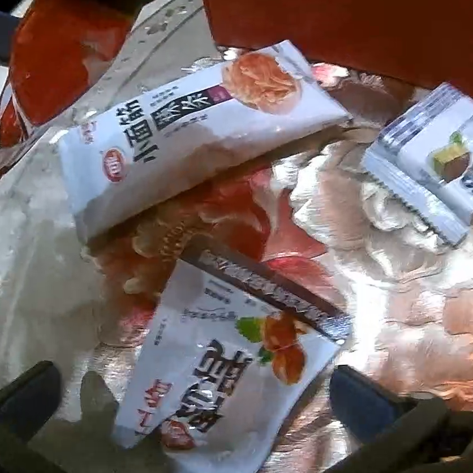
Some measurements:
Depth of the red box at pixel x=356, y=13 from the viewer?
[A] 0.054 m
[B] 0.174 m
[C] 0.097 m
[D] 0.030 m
[B] 0.174 m
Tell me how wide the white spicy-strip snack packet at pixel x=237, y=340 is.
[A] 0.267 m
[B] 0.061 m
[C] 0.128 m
[B] 0.061 m
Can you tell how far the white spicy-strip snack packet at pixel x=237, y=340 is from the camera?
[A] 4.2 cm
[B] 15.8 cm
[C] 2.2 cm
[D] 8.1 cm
[B] 15.8 cm
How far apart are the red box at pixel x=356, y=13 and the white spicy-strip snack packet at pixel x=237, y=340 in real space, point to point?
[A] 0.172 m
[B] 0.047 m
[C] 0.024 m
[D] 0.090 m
[A] 0.172 m
